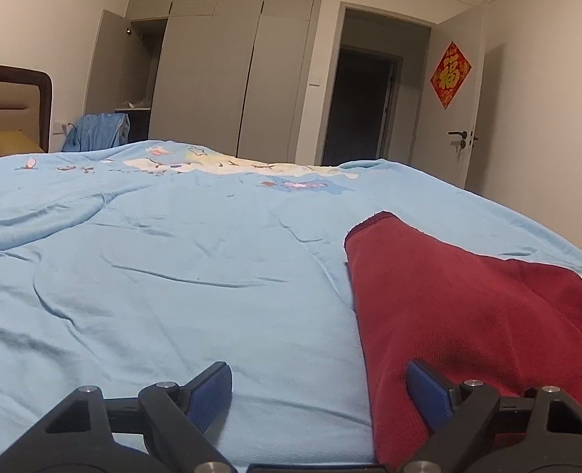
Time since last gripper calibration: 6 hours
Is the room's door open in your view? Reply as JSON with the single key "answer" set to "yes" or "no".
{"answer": "yes"}
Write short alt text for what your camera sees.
Gripper over a bed with folded red fabric
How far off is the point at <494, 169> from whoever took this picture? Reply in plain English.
From the viewpoint of this photo, the point at <494, 169> is 2.2m away.
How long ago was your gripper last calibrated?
6 hours
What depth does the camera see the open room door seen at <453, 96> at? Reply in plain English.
Looking through the camera, the open room door seen at <453, 96> is about 2.2m away.
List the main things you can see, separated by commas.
bed, blue sheet, red fabric, wardrobe, door, red door decoration, headboard
